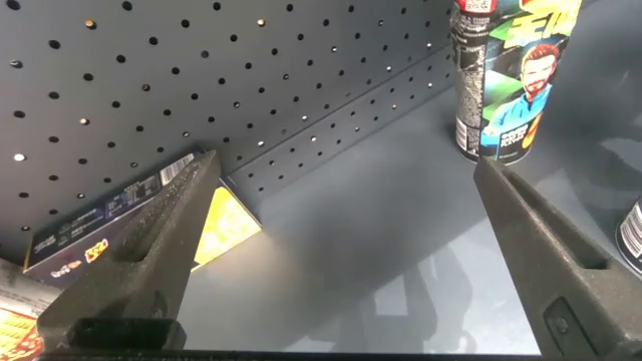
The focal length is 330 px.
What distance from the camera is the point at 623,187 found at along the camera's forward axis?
281mm

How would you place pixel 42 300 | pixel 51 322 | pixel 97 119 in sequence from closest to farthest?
pixel 51 322 < pixel 97 119 < pixel 42 300

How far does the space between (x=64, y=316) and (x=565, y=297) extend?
10.8 centimetres

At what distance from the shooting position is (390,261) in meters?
0.289

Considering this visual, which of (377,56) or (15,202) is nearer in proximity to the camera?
(15,202)

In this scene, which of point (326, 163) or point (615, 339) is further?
point (326, 163)

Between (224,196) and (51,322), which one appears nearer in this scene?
(51,322)

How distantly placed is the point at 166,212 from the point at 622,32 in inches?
21.48

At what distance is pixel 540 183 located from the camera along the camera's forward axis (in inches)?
11.78

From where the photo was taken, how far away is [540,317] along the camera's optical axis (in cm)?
8.7

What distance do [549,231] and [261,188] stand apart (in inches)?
11.78

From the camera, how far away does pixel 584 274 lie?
7.4 centimetres

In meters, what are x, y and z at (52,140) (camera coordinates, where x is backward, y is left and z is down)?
(-0.235, 0.193, -0.032)

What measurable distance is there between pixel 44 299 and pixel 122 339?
30.0 centimetres

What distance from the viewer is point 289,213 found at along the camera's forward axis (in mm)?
348

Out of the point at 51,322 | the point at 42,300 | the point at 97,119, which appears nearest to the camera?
the point at 51,322

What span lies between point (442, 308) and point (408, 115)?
0.714 feet

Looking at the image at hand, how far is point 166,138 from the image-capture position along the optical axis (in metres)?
0.273

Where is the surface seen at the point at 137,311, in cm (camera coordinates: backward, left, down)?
(-7.1, 3.9, 2.7)

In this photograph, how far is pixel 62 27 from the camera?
0.646 ft

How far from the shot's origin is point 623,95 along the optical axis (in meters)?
0.341

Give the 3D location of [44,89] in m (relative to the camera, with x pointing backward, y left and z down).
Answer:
(-0.212, 0.179, -0.062)

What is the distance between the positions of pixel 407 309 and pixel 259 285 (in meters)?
0.134
